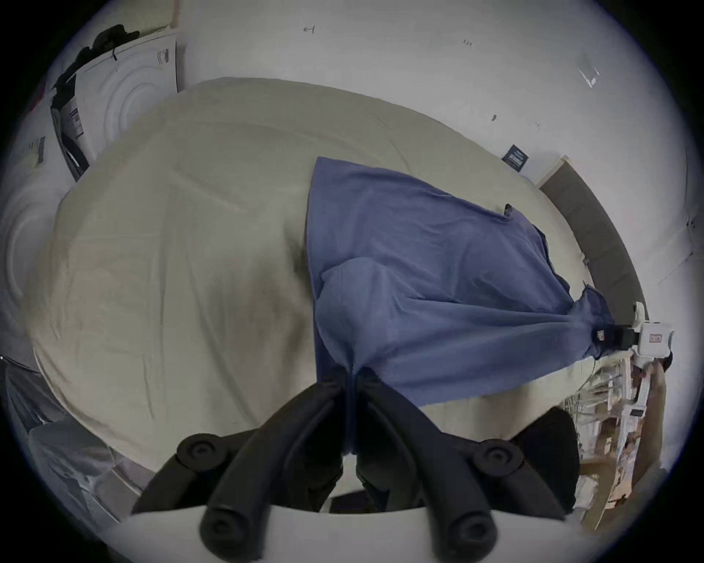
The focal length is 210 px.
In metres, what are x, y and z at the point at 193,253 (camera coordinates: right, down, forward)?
(-0.177, -0.033, 0.186)

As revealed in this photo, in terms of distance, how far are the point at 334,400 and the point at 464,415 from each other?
0.225 metres

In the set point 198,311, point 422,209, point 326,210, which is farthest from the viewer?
point 422,209

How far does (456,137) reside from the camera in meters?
0.679

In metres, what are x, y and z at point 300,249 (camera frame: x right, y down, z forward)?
(-0.058, -0.037, 0.226)

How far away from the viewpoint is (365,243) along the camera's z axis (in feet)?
0.799

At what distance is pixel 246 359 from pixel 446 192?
1.443 feet

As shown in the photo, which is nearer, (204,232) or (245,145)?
(204,232)

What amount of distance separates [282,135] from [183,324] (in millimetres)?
357

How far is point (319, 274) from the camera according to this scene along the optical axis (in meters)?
0.211

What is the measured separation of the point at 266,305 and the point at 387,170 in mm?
289

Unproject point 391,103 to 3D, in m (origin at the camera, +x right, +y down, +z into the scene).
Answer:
(0.175, -0.801, 0.689)

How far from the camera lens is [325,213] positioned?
253 millimetres

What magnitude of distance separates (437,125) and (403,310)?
3.087ft

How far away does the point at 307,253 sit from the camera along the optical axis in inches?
8.73

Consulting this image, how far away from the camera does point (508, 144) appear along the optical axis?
796mm

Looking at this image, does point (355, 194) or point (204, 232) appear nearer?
point (204, 232)

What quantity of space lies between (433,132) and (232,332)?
830 millimetres

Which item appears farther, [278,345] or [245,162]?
[245,162]

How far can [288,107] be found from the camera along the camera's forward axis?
0.390 m

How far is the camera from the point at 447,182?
1.319 ft

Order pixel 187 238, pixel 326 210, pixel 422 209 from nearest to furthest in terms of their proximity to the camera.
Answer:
1. pixel 187 238
2. pixel 326 210
3. pixel 422 209

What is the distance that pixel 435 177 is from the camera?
391mm
